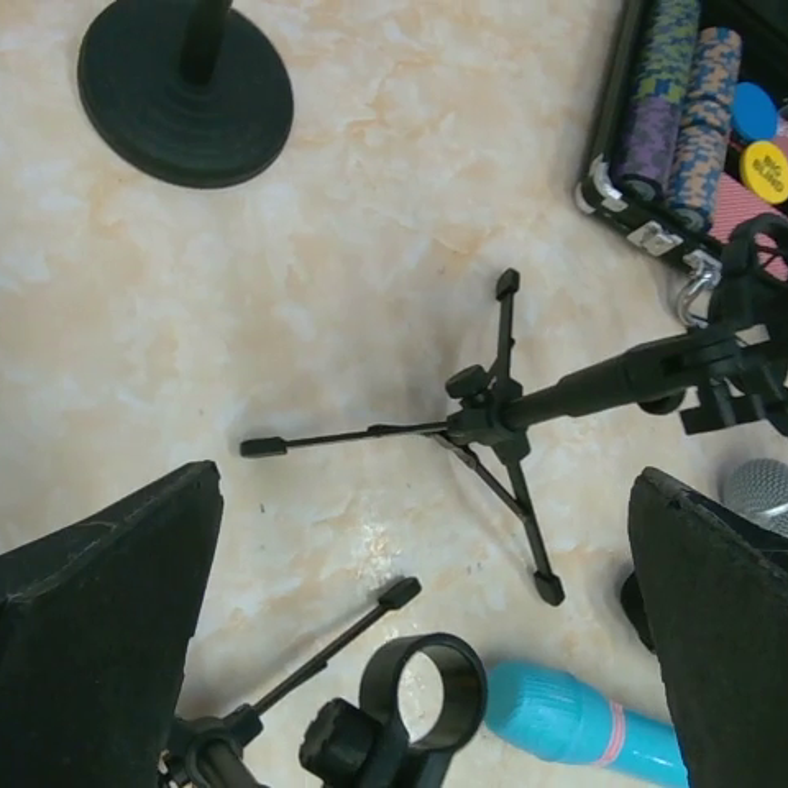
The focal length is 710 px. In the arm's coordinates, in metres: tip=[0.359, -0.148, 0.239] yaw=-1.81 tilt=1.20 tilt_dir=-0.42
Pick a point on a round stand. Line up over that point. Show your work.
Round stand: at (181, 66)
Where the gripper would land: (225, 553)
Gap right in the picture ≈ -0.048 m
Gap up in the picture ≈ 0.235 m
Picture right, in the arm's axes = (cos(yaw), sin(yaw)) = (cos(-1.81), sin(-1.81)) = (-0.237, -0.972)
Picture up, in the arm's axes = (-sin(yaw), cos(yaw)) = (0.972, -0.237)
Move = gap right × picture right + gap up × picture up = -0.048 × (-0.237, -0.972) + 0.235 × (0.972, -0.237) = (0.240, -0.009) m
New position = tip + move = (0.359, -0.148) + (0.240, -0.009) = (0.599, -0.157) m
Length of the move = √(0.240² + (-0.009)²) = 0.240 m
Lined up already (within 0.02 m)? 0.240 ≥ 0.02, so no
